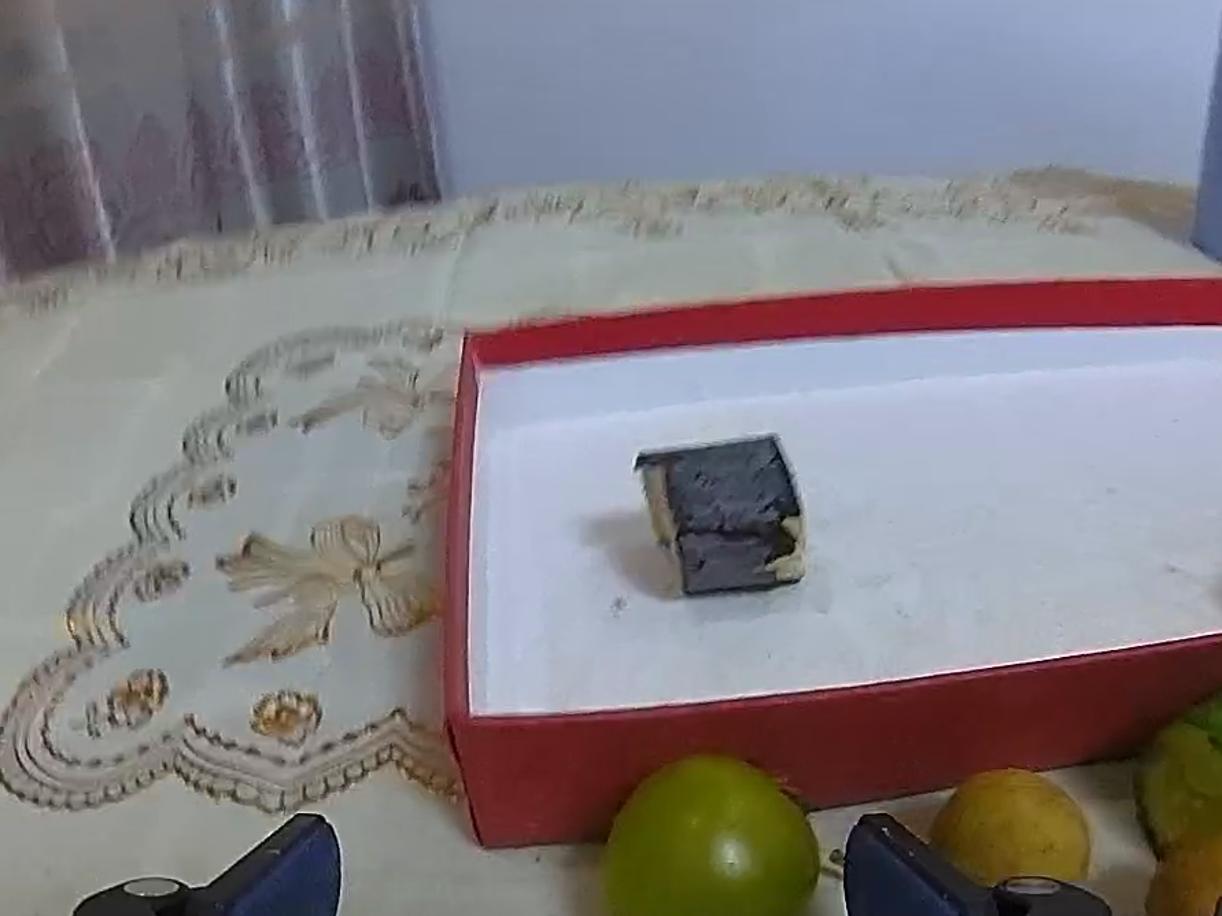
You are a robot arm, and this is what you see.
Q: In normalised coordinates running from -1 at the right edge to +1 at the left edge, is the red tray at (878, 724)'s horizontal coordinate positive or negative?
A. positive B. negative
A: B.
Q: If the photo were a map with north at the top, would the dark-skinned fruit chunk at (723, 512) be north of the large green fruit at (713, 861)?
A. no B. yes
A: B.
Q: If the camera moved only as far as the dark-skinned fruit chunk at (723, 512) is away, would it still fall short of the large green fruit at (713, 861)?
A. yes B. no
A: B.
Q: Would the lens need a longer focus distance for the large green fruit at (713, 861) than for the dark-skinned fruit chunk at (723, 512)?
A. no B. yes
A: A.
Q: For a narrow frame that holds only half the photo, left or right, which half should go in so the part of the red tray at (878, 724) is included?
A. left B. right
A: B.
